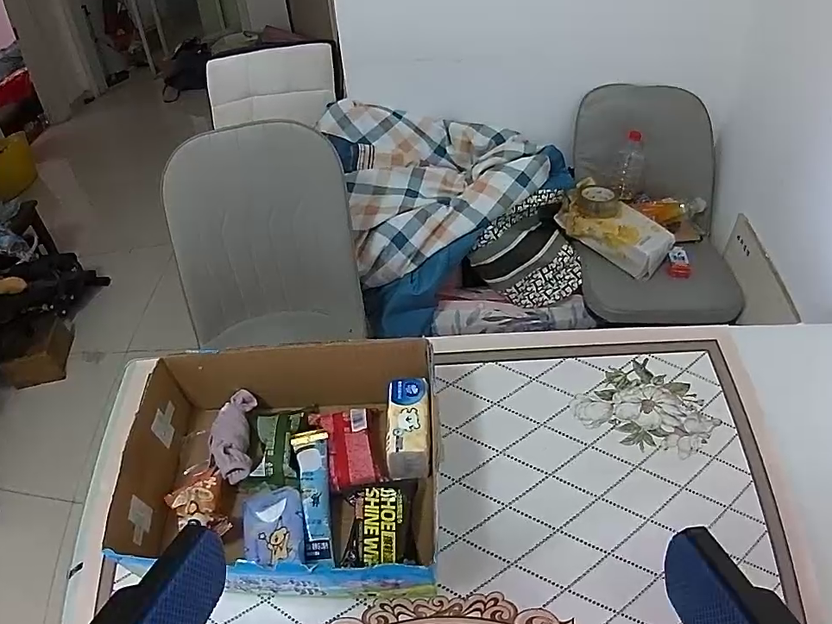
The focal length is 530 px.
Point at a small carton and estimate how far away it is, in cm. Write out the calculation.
Pixel: (406, 425)
Endpoints: (406, 478), (408, 378)
Span in the image = sqrt((408 - 406)^2 + (478 - 378)^2) = 100 px
Physical span ≈ 10.6 cm
Depth = focal length * physical span / span in the image = 530 * 10.6 / 100 = 56.2 cm
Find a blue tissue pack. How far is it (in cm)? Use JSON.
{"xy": [273, 535], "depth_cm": 50.7}
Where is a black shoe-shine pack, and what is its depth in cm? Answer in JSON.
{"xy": [383, 526], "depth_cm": 51.7}
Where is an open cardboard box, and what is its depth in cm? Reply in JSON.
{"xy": [150, 449], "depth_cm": 53.6}
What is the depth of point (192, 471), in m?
0.584
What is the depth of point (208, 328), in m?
1.082
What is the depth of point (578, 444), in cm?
59.9
